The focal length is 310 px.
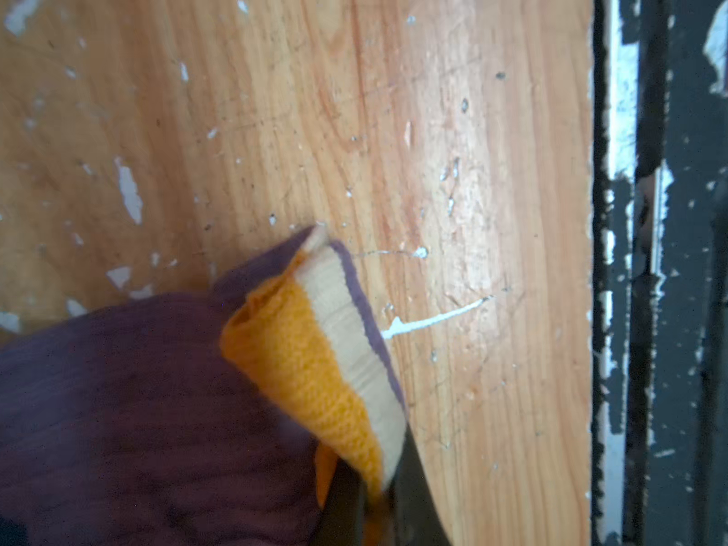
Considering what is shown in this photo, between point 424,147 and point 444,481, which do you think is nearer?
point 424,147

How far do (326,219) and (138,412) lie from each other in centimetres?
7.7

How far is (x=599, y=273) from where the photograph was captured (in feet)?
0.34

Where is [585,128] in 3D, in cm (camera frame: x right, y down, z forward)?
(6.8, -4.1, 8.9)

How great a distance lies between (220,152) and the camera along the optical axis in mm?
86

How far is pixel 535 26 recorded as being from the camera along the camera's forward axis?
0.272 feet

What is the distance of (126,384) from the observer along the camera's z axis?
92 millimetres

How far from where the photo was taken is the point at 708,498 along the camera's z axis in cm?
12.9

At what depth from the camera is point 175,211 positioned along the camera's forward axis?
89 millimetres

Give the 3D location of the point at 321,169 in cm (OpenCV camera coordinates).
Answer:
(-1.2, -2.8, 8.9)

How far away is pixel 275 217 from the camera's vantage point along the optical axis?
0.09 m

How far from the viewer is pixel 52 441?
0.09 metres

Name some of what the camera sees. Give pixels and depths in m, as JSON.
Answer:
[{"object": "socks", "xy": [119, 401], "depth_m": 0.092}]

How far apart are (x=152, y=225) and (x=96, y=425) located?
0.186 ft

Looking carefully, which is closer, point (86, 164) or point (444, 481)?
point (86, 164)

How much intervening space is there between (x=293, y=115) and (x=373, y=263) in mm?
46

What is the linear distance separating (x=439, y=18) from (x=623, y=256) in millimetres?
94
